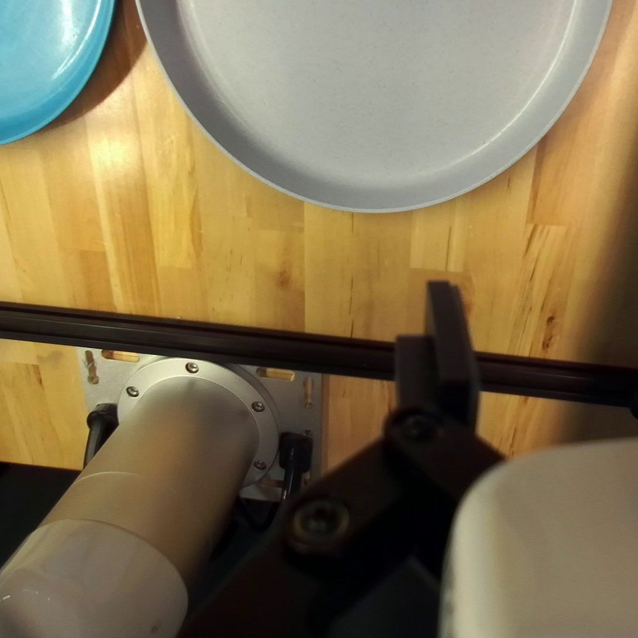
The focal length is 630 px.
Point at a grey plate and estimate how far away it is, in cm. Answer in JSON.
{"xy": [375, 100], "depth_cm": 36.6}
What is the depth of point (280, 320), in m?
0.45
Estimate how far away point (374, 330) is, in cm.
44.1
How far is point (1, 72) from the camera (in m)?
0.38
